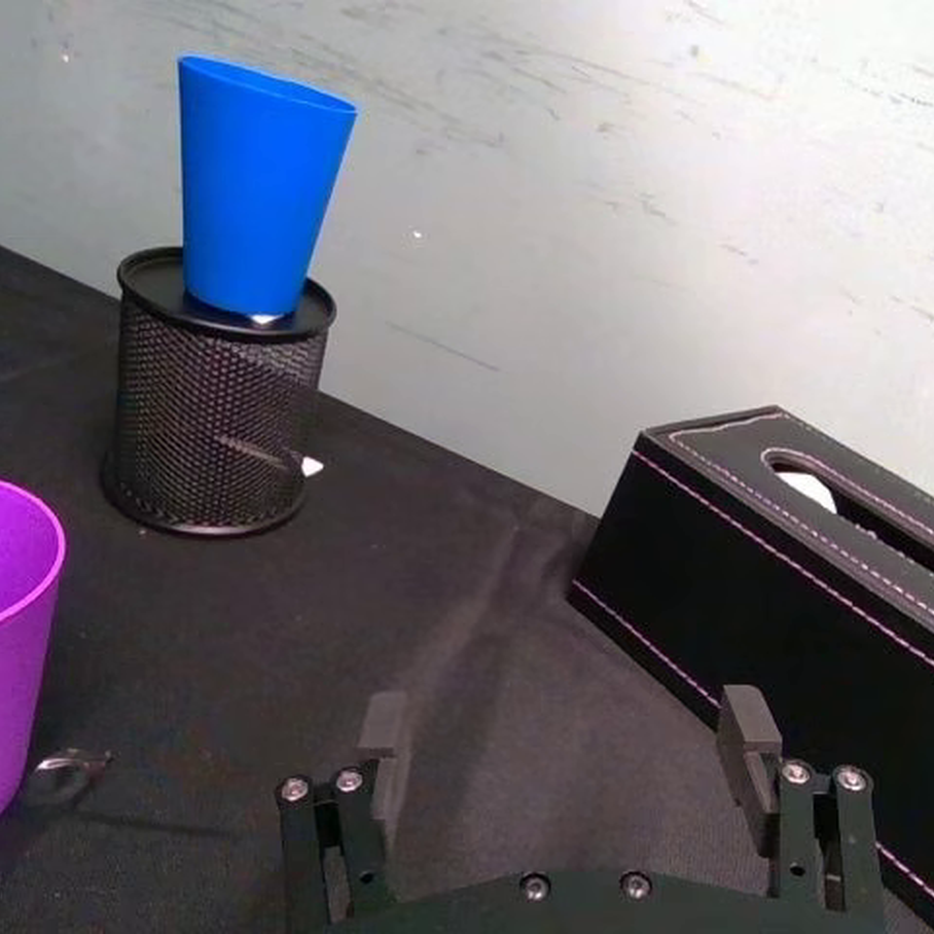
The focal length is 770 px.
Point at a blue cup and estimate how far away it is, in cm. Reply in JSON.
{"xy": [265, 137], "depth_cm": 25.9}
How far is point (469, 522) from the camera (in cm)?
40.0
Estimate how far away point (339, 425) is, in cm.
44.5
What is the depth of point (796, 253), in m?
0.595
